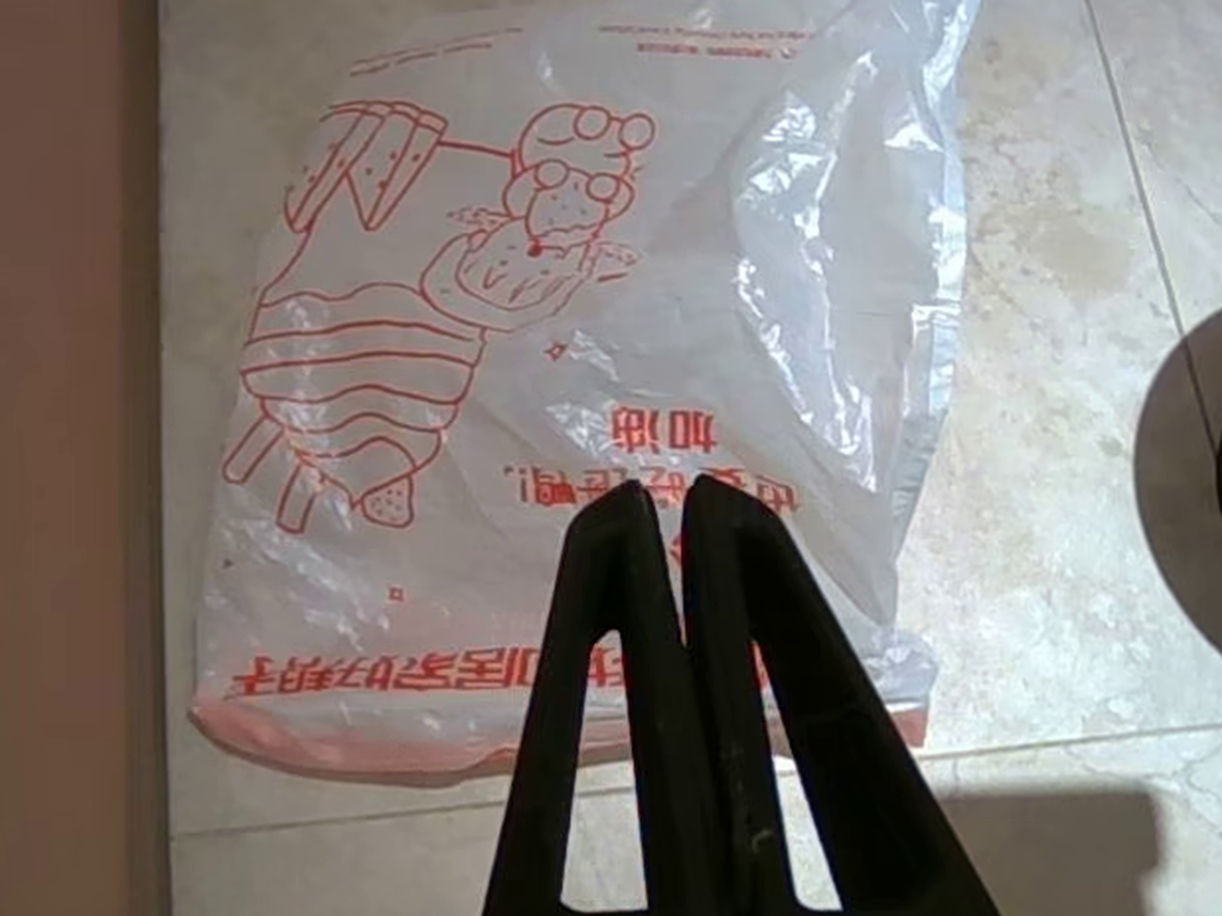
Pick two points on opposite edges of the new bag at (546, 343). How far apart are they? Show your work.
Physical span ≈ 36.9 cm
Opposite edges: (249, 319), (953, 377)
Span in pixels = √((953 - 249)² + (377 - 319)²) = 706 px
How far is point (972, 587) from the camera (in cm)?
73.8
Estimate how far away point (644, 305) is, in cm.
60.2
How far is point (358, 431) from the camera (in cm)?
66.8
